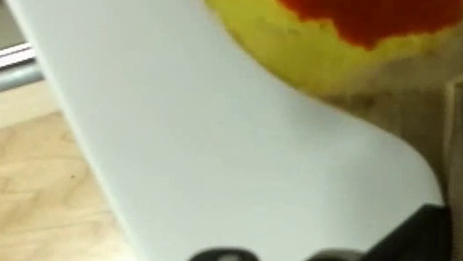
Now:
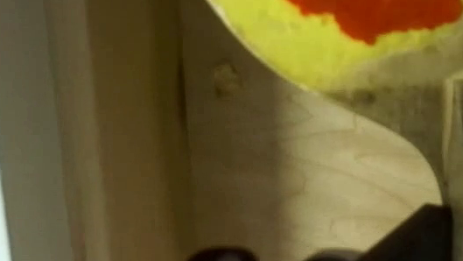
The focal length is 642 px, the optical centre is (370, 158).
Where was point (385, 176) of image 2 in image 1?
out of view
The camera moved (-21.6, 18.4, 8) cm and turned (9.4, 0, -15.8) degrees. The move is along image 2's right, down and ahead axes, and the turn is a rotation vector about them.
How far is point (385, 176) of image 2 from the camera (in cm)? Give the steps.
Match in image 1: out of view, so can't triangulate
Depth ≈ 29.1 cm
